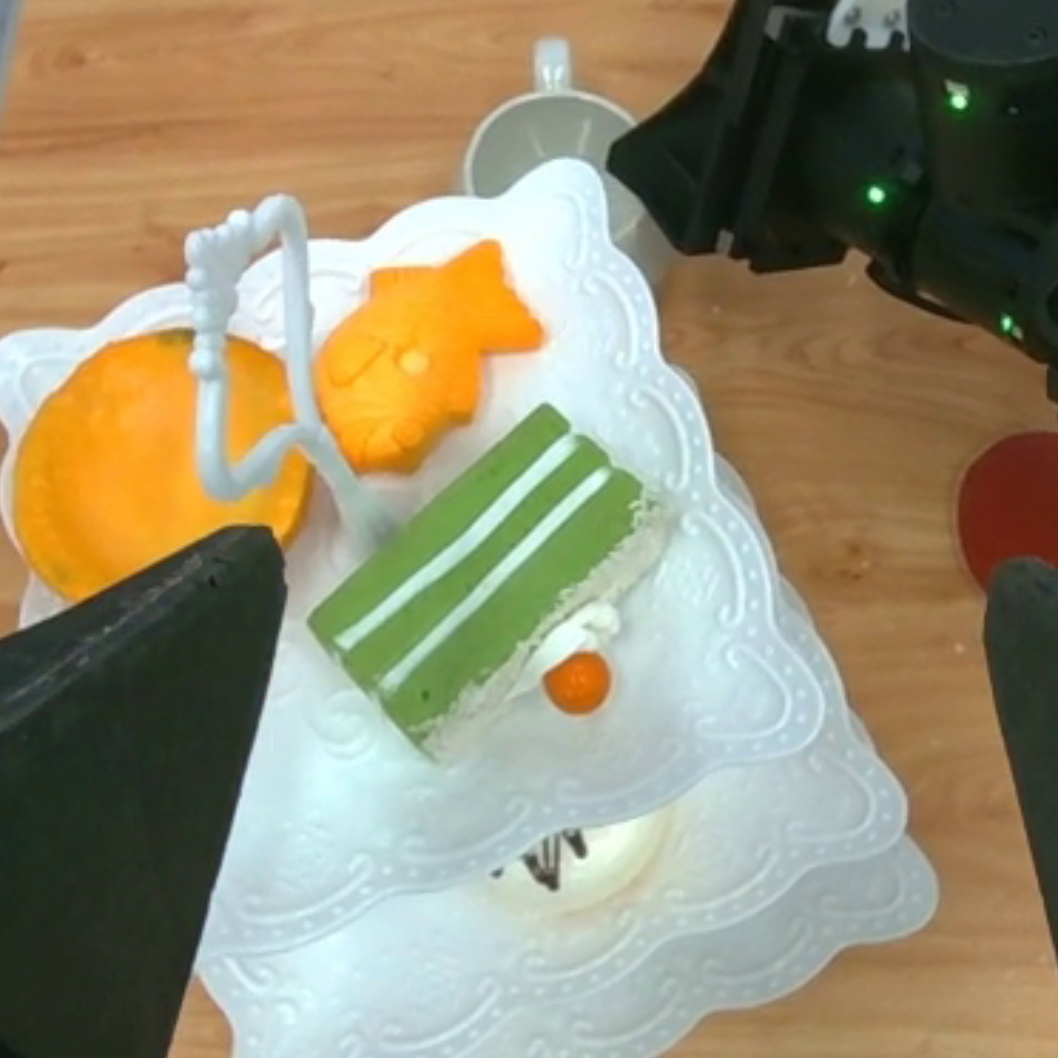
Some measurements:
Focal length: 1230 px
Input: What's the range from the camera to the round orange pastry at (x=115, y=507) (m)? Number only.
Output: 0.249
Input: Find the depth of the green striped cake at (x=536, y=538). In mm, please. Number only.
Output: 245
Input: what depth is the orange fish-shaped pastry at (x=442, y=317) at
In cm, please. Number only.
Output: 27.1
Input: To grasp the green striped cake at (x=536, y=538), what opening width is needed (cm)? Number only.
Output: 3.6
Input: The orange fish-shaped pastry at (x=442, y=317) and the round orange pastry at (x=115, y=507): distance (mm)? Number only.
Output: 78
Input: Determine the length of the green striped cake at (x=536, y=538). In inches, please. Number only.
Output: 2.6
